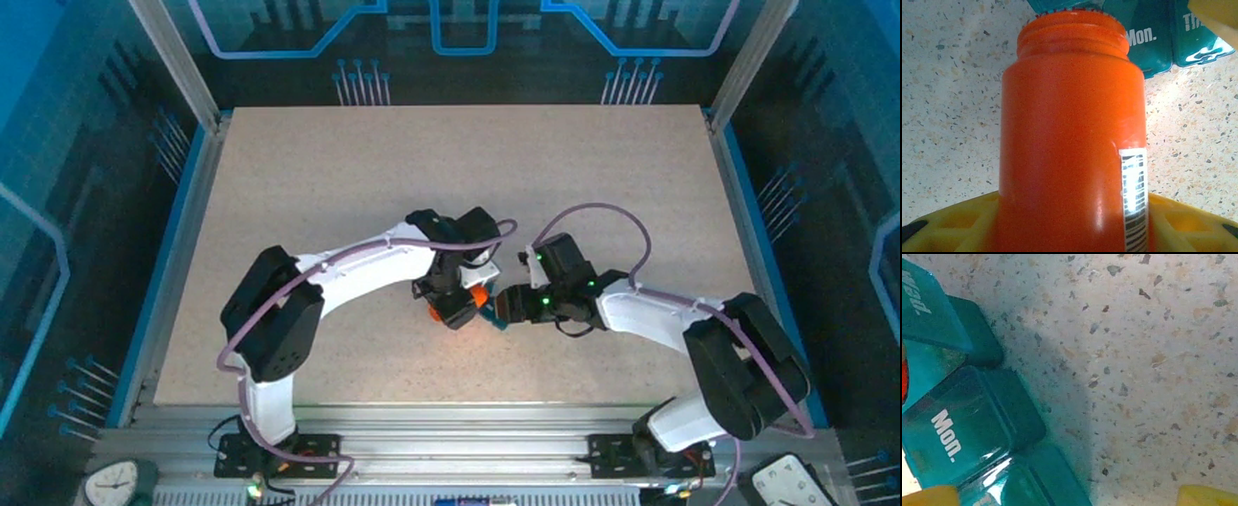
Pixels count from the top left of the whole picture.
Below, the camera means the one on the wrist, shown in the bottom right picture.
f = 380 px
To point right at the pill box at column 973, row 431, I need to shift 2.7 centimeters left and 0.7 centimeters up.
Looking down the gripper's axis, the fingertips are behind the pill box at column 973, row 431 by 2.0 centimeters.
